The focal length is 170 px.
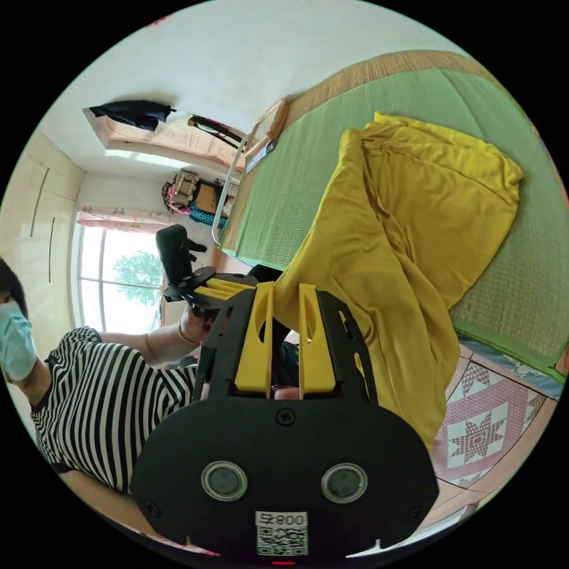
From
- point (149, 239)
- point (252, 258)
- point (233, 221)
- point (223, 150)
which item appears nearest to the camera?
point (252, 258)

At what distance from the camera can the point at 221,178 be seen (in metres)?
1.911

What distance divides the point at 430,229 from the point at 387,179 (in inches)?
4.98

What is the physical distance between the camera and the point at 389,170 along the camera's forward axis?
231 mm

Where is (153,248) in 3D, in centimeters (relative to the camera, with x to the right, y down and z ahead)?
(-250.0, -73.1, 244.7)

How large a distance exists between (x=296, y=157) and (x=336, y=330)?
64.2cm

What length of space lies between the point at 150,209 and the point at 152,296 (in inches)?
67.59

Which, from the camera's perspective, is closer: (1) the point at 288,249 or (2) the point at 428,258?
(2) the point at 428,258

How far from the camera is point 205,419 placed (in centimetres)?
4.1

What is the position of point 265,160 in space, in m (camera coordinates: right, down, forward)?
(-0.115, -0.655, 0.704)

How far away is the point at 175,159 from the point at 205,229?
4.845 ft

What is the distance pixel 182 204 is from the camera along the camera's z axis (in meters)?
1.834

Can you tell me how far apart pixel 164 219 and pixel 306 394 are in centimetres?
330.3

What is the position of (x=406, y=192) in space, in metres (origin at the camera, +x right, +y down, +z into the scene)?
(0.202, -0.161, 0.211)

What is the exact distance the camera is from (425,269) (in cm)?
19.3

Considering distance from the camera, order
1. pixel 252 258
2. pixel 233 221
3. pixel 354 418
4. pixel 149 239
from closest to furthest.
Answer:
1. pixel 354 418
2. pixel 252 258
3. pixel 233 221
4. pixel 149 239

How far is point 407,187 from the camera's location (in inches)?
8.19

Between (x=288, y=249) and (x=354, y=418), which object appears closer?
(x=354, y=418)

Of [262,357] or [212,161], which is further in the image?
[212,161]

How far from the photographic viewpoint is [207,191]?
204.0 centimetres

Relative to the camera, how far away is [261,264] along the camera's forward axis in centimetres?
57.1

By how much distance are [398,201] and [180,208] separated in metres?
2.522

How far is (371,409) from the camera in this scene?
4.5cm
